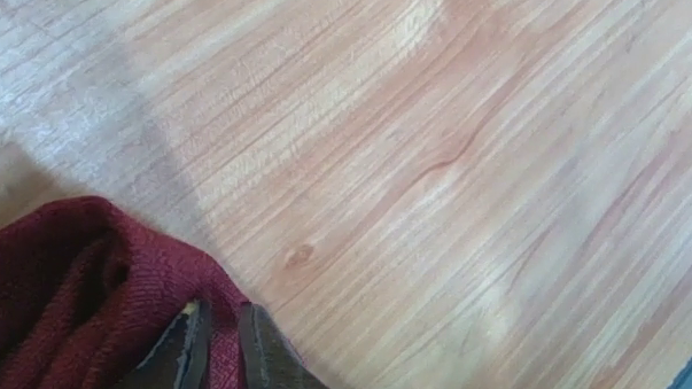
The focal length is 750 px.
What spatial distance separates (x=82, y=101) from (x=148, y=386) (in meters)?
0.061

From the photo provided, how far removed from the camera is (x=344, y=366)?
0.215 meters

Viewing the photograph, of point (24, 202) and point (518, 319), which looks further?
point (518, 319)

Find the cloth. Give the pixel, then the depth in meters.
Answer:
[17,324], 0.131 meters

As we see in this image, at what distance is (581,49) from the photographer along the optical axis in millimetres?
250

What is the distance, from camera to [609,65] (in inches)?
10.48

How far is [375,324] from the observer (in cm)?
21.9

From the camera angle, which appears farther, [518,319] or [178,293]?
[518,319]

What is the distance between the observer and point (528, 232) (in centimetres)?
26.4

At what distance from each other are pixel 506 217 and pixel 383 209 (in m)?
0.062

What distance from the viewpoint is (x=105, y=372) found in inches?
4.96

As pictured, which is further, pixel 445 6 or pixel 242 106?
pixel 445 6

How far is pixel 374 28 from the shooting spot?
18.1cm

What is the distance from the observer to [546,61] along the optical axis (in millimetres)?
238

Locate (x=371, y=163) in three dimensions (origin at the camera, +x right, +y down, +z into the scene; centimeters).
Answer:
(0.6, -0.8, 19.5)

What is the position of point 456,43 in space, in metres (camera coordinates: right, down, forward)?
(0.028, -0.040, 0.205)

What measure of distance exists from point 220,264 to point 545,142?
0.426 ft

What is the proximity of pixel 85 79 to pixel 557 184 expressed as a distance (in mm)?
181
